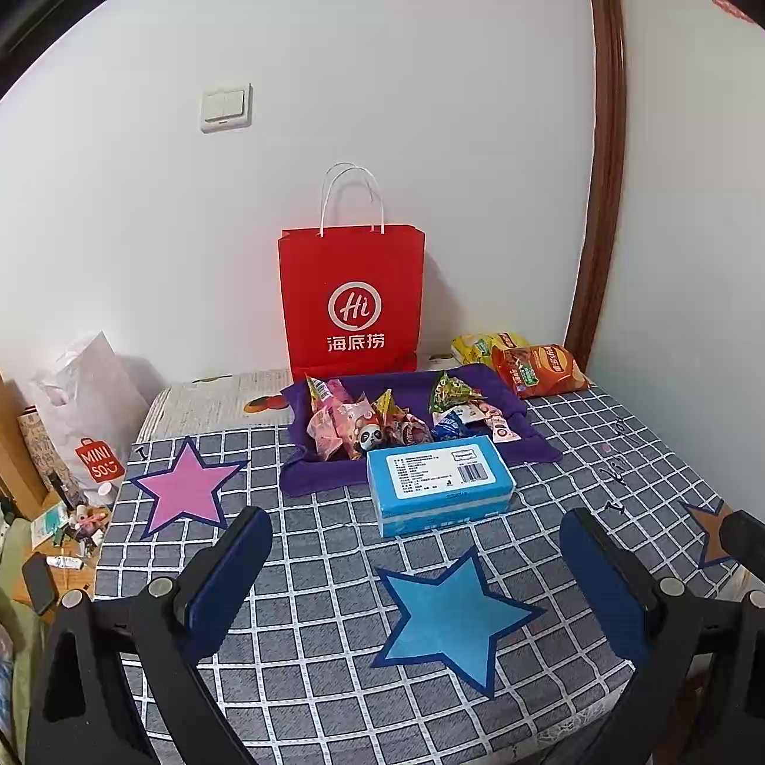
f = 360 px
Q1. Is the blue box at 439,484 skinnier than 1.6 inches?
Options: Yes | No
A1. No

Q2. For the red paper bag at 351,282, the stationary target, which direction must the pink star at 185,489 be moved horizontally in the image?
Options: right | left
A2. right

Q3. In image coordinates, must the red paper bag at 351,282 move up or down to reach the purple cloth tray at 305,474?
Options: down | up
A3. down

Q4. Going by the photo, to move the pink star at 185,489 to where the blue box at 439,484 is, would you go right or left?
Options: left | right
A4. right

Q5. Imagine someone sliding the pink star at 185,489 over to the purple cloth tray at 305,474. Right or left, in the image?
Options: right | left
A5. right

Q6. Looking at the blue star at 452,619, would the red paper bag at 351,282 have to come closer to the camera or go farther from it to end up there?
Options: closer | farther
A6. closer

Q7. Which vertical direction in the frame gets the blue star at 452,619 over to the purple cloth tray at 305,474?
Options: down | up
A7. up

